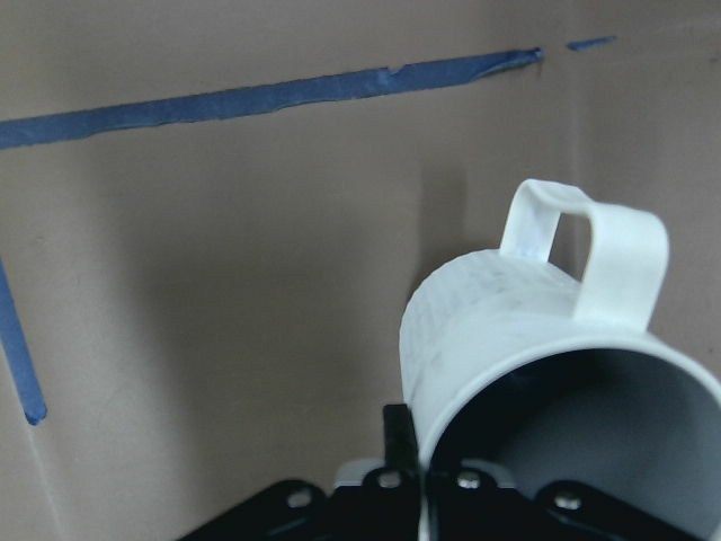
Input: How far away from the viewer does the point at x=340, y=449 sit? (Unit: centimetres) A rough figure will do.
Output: 25 cm
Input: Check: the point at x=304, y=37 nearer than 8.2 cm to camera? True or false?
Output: False
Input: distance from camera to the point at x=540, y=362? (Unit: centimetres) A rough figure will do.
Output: 21 cm
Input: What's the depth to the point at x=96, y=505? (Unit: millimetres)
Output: 245 mm
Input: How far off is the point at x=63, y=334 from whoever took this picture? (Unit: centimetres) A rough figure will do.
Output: 23 cm
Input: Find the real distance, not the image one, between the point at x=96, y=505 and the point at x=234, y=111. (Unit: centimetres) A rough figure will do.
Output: 19 cm
